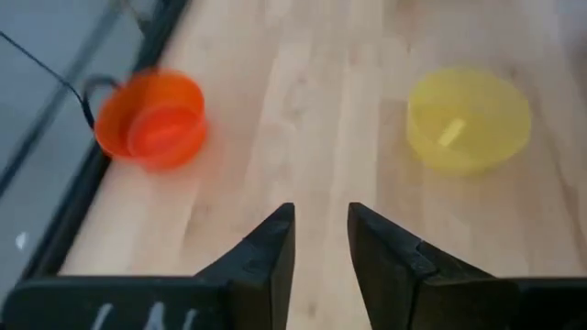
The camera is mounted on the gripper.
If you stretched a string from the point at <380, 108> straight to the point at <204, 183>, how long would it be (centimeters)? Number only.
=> 21.9
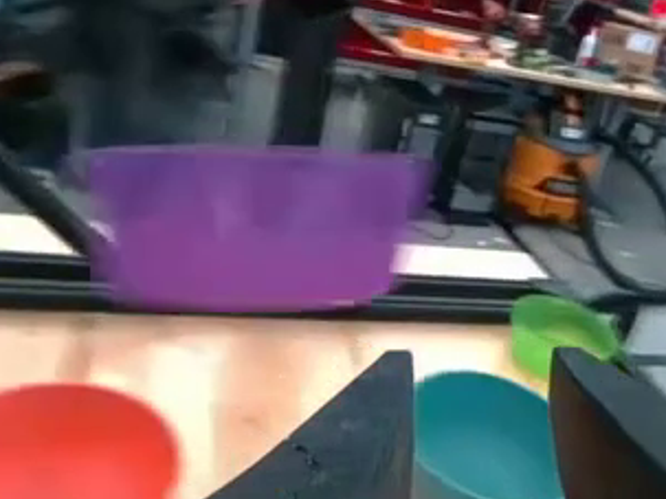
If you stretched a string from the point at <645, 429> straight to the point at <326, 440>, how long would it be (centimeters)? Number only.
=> 3.4
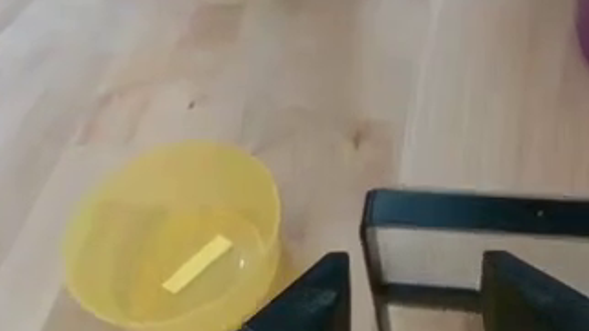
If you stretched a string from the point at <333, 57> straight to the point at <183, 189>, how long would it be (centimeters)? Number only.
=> 16.1
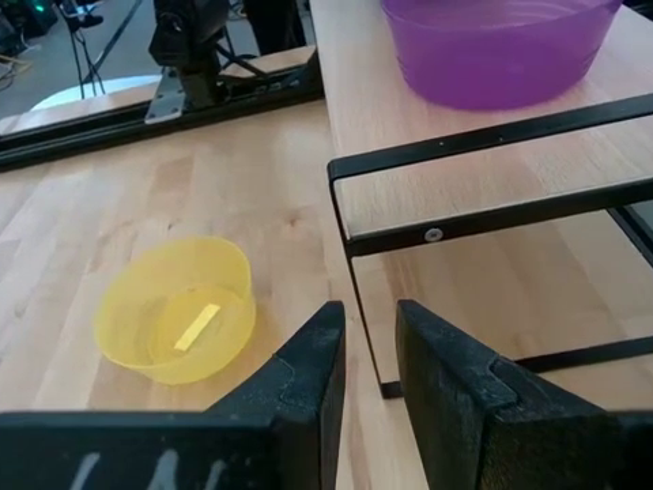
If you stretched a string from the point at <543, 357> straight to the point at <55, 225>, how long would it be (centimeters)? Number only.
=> 49.6
